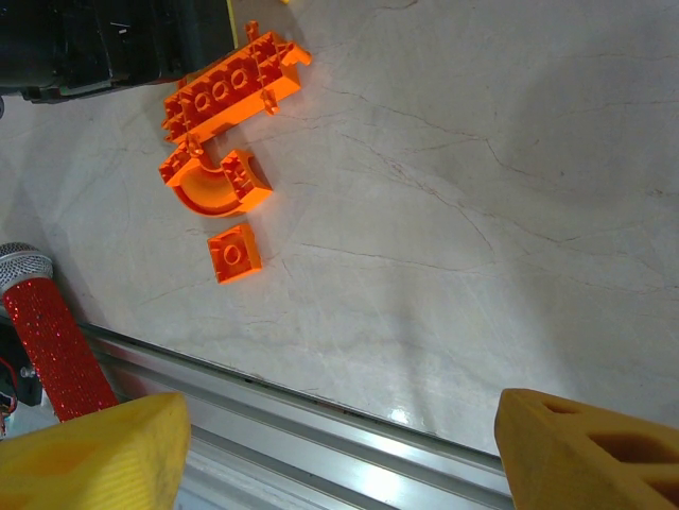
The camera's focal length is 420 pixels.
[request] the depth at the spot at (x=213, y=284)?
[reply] ~11.7 inches.
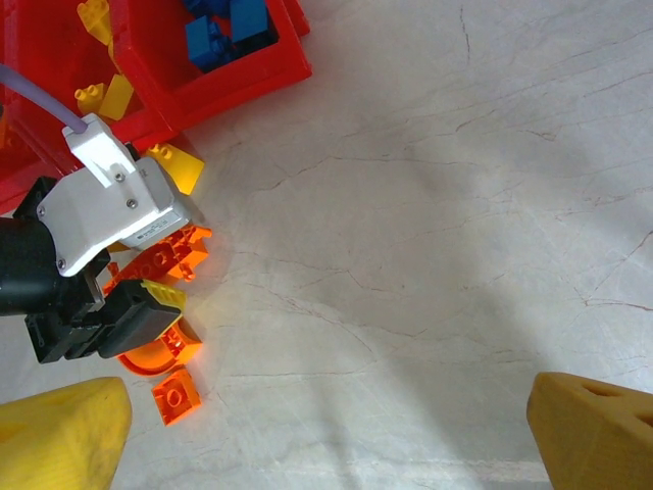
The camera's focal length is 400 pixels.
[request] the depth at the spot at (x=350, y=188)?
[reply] ~11.4 inches.
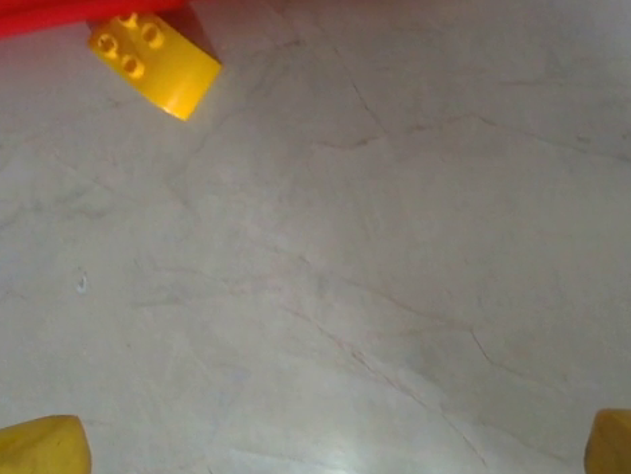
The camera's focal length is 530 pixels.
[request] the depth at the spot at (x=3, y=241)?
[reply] ~11.3 inches.
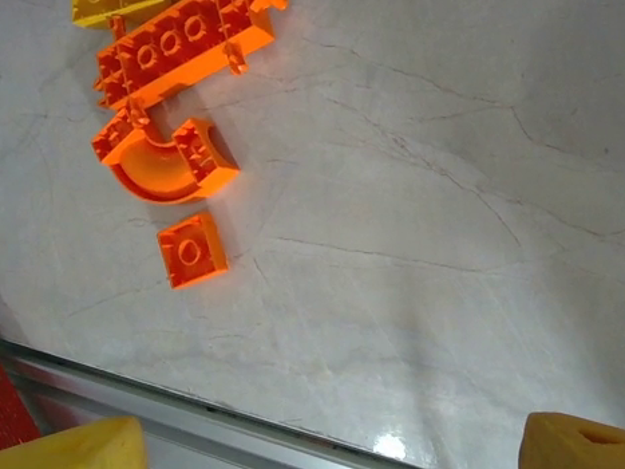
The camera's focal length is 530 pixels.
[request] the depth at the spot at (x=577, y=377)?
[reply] ~8.1 inches.
